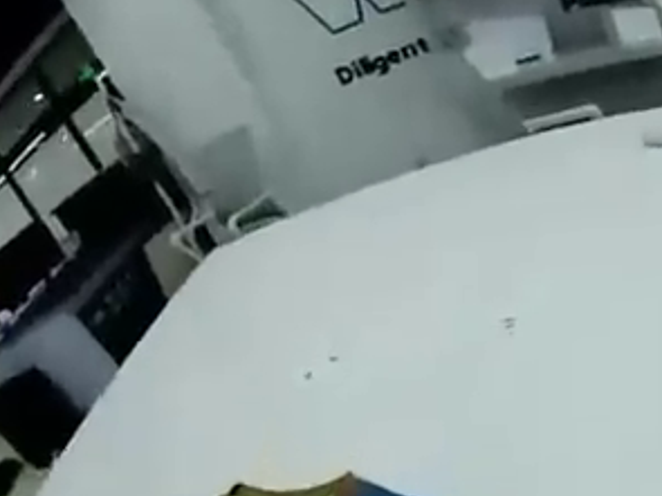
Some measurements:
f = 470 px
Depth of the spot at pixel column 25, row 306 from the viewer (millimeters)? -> roughly 2404 millimeters
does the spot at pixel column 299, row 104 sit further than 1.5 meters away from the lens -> yes
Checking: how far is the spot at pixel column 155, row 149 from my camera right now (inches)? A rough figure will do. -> roughly 97 inches
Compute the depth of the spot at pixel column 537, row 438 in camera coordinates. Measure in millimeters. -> roughly 314 millimeters
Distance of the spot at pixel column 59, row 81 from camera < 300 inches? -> yes
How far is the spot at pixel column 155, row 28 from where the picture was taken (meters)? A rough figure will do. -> roughly 2.22 meters
